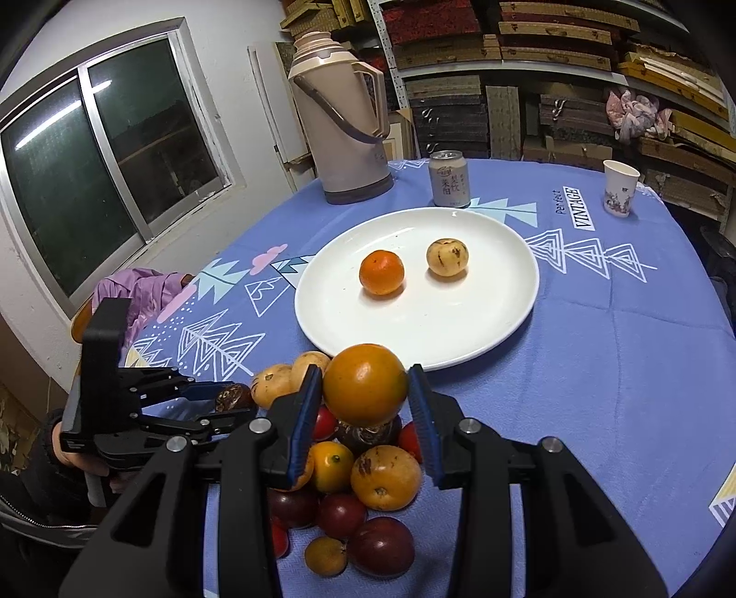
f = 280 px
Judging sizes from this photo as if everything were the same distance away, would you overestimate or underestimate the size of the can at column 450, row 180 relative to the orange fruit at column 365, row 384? underestimate
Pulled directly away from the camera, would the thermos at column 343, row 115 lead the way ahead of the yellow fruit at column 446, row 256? yes
